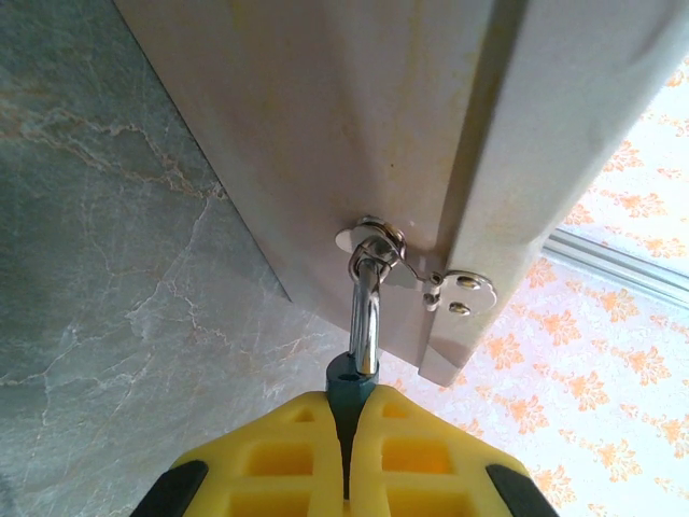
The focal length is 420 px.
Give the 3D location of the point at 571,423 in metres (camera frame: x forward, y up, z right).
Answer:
(0.596, -0.233, 0.330)

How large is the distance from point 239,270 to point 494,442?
0.576m

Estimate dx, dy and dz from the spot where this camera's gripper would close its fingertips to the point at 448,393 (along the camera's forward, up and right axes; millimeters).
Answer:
(542, -167, 163)

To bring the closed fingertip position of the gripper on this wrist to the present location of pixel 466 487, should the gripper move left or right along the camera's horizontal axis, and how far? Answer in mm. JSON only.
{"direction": "right", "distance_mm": 16}

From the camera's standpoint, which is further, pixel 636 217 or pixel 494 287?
pixel 636 217

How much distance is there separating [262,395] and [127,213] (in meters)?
0.158

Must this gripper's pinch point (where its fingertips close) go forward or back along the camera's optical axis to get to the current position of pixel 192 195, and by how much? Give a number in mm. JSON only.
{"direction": "forward", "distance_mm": 23}

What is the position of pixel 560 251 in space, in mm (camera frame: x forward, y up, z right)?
(670, 13, 352)

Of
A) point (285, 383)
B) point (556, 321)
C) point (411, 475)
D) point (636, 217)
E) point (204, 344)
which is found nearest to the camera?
point (411, 475)

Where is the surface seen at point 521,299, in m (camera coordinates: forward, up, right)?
(0.671, -0.064, 0.290)

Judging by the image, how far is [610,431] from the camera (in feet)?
1.922

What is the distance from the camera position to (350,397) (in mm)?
84

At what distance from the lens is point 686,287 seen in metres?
0.616

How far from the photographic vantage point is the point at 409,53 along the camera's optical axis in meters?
0.049

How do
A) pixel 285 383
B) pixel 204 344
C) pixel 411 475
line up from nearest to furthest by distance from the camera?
pixel 411 475 < pixel 204 344 < pixel 285 383

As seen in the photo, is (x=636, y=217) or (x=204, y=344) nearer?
(x=204, y=344)

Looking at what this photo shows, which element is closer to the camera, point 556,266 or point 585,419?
point 585,419

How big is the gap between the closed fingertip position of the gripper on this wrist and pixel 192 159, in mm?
75

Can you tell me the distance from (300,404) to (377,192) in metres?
0.044

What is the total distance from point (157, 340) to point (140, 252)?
0.114ft

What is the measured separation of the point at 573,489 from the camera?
56.6cm

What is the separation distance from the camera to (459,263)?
0.257 ft

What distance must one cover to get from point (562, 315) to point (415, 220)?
672mm

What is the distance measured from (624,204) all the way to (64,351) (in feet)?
2.114

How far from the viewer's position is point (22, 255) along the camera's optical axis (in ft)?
0.266

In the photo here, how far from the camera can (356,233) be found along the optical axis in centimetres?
8.9

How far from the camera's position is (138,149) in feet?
0.310
